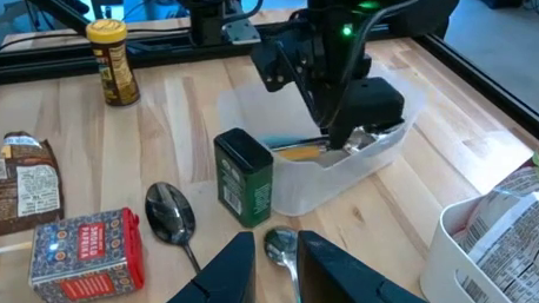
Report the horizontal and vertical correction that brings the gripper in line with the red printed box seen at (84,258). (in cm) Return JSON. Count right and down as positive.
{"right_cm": -14.1, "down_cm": 10.5}
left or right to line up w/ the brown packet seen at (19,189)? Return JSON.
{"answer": "left"}
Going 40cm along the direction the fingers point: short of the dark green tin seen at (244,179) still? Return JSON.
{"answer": false}
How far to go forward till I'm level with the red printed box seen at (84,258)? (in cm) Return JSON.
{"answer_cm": 17.0}
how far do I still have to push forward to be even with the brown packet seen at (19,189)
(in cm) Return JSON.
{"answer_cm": 27.9}
